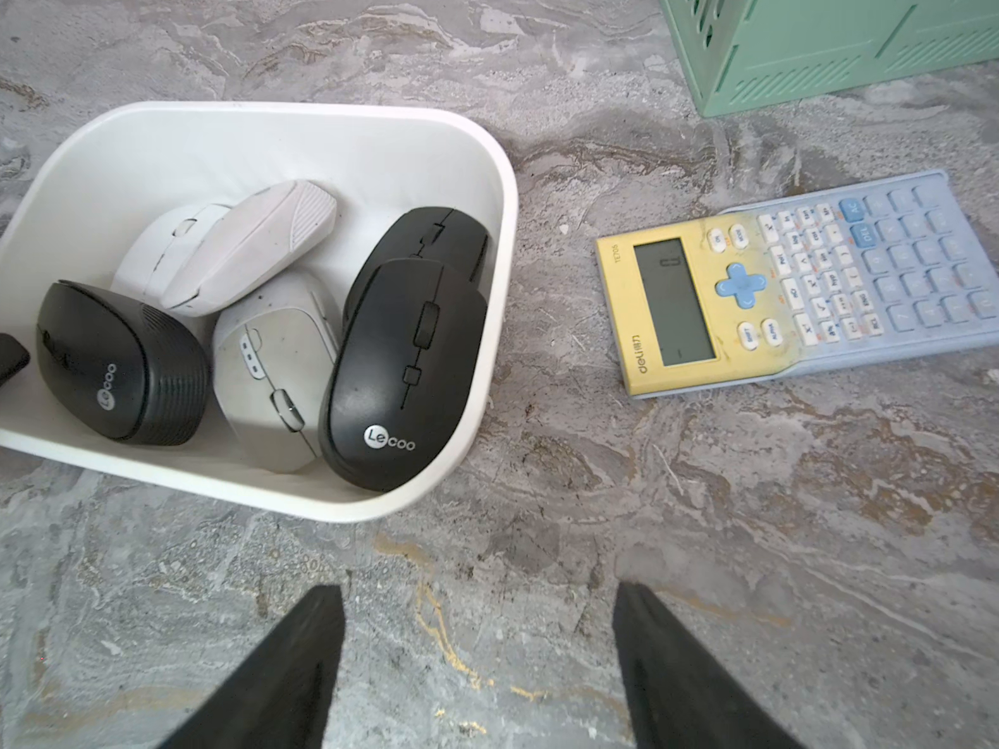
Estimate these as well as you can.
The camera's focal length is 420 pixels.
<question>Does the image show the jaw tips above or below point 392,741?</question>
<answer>In the image, the jaw tips are above point 392,741.</answer>
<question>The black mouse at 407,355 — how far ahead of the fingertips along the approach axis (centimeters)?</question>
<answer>I'd say 9.2 centimeters.</answer>
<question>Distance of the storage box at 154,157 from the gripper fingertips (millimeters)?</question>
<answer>roughly 272 millimeters</answer>
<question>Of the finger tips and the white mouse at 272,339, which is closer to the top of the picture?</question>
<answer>The white mouse at 272,339 is closer to the top edge than the finger tips.</answer>
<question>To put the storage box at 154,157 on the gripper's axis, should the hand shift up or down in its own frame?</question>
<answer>Shift up.</answer>
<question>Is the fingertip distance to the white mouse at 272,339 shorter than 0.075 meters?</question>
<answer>No.</answer>
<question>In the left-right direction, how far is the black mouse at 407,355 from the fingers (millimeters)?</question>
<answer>Best guess: 32 millimeters to the left.</answer>
